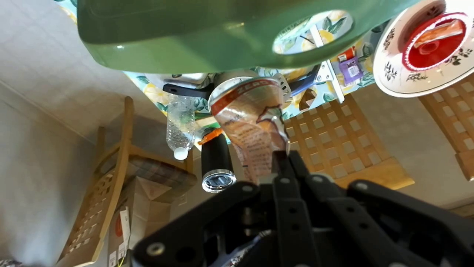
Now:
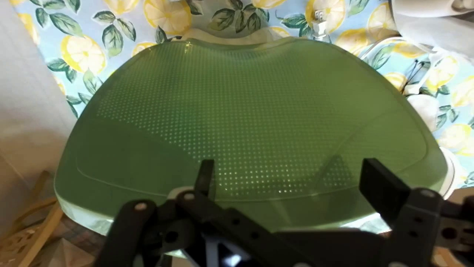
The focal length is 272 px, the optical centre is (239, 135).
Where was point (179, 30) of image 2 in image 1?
out of view
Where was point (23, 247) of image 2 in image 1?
[108, 188]
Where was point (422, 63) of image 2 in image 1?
out of view
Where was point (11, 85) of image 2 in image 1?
[38, 53]
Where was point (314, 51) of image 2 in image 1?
out of view
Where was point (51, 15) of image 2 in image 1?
out of view
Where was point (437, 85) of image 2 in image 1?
out of view
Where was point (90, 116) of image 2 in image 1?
out of view
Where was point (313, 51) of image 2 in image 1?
out of view
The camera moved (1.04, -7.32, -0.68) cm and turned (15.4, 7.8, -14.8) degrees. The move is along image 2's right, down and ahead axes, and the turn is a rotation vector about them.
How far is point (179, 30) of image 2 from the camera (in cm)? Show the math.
In image 1: out of view, so can't triangulate
Depth: about 50.1 cm
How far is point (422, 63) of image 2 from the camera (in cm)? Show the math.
In image 1: out of view, so can't triangulate
Depth: about 56.6 cm
